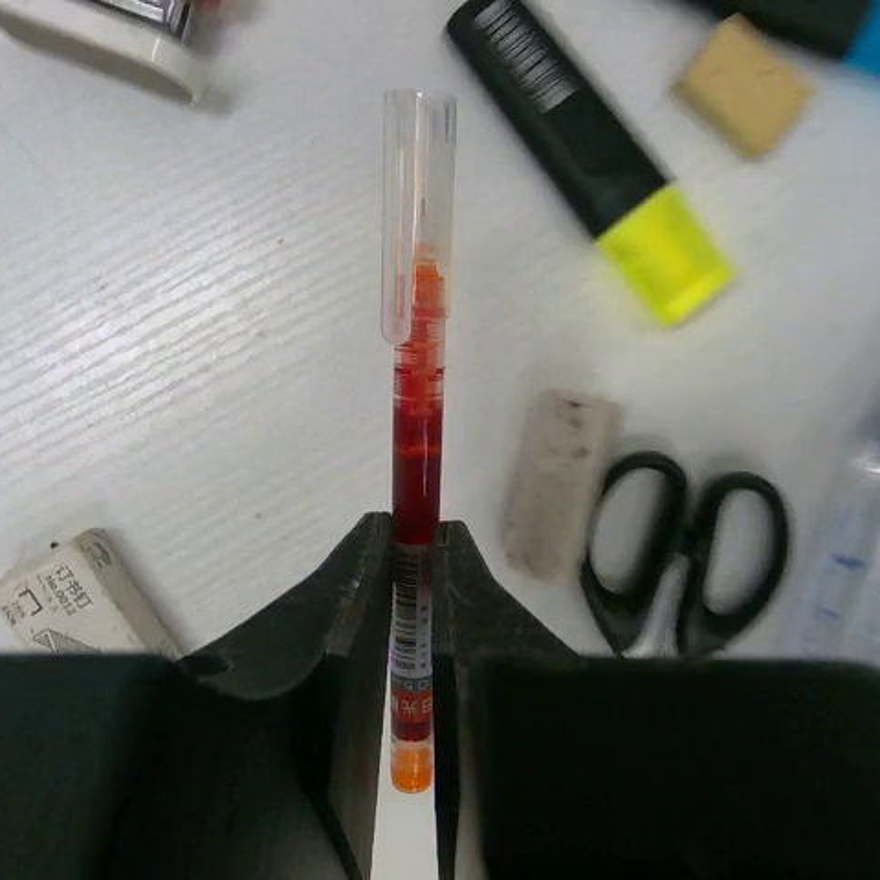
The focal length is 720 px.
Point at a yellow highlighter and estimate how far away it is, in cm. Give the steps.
Pixel: (626, 202)
Opposite edges: (553, 177), (623, 126)
Size in the image = sqrt((623 - 553)**2 + (177 - 126)**2) = 87 px
Physical size ~ 2.3 cm
Distance = focal length * physical size / size in the image = 720 * 2.3 / 87 = 19.0 cm
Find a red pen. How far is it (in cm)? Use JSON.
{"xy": [418, 120], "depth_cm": 12.5}
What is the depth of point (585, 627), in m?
0.220
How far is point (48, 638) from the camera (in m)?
0.199
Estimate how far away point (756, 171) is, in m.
0.209
